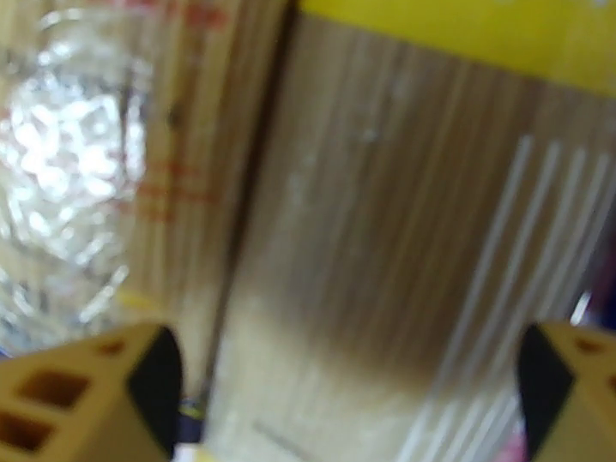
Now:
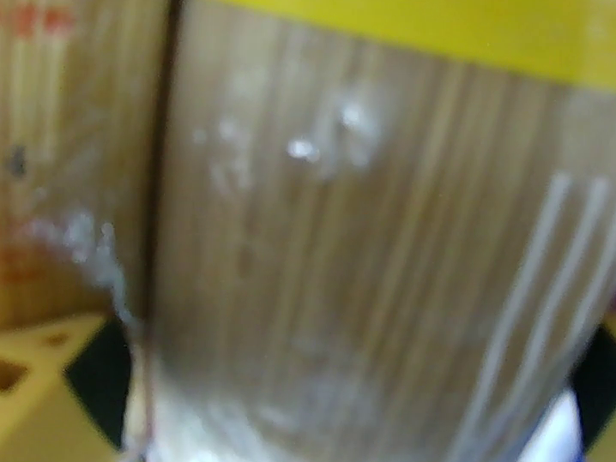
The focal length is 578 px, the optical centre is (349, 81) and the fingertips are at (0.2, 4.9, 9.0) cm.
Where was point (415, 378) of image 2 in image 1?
[429, 279]
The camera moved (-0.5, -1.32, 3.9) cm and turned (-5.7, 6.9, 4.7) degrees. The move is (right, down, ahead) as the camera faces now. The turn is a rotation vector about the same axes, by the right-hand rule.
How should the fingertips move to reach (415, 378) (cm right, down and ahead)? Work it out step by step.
In image 1: (429, 279)
Lens distortion: too large to triangulate
Depth by eye ~ 7.1 cm
Right of the camera ~ 0.9 cm
Down from the camera ~ 4.1 cm
Offset = (right, down, depth) - fingertips = (0.9, 4.1, 7.1) - (0.2, 4.9, 9.0) = (0.7, -0.8, -1.9) cm
Between the fingers? maybe
